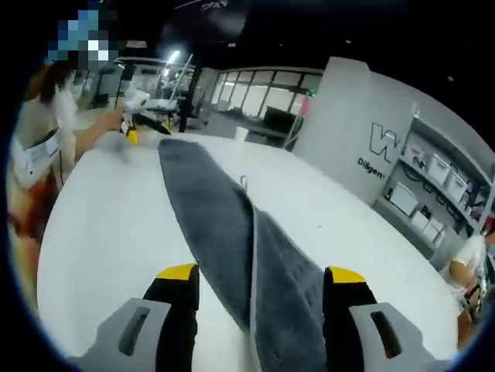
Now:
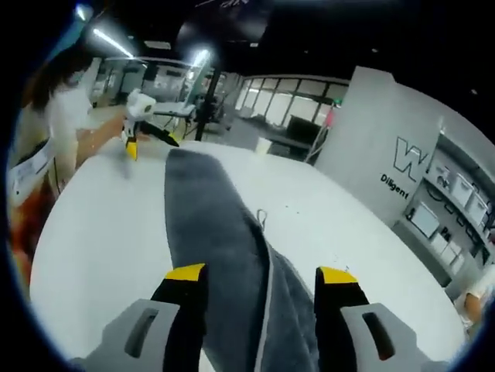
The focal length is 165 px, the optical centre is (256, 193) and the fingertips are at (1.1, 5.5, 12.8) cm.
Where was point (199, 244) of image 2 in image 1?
[198, 209]
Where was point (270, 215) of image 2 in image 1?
[252, 184]
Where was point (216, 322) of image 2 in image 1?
[215, 272]
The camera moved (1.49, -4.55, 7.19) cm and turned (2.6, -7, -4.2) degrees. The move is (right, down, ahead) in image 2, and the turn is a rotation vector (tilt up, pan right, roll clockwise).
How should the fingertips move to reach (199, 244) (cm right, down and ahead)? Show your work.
In image 1: (198, 209)
Lens distortion: too large to triangulate
Estimated depth ≈ 23.2 cm
Right of the camera ≈ -8.8 cm
Down from the camera ≈ 7.8 cm
From the fingertips = (right, down, depth) - fingertips = (-8.8, 7.8, 23.2) - (1.1, 5.5, 12.8) = (-9.9, 2.3, 10.4) cm
Would closing now pinch that exact spot? no
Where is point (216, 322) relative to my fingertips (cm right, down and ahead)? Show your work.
In image 1: (215, 272)
Lens distortion: too large to triangulate
Estimated depth ≈ 14.0 cm
Right of the camera ≈ -4.6 cm
Down from the camera ≈ 14.6 cm
From the fingertips = (right, down, depth) - fingertips = (-4.6, 14.6, 14.0) - (1.1, 5.5, 12.8) = (-5.7, 9.1, 1.2) cm
Would closing now pinch that exact spot? no
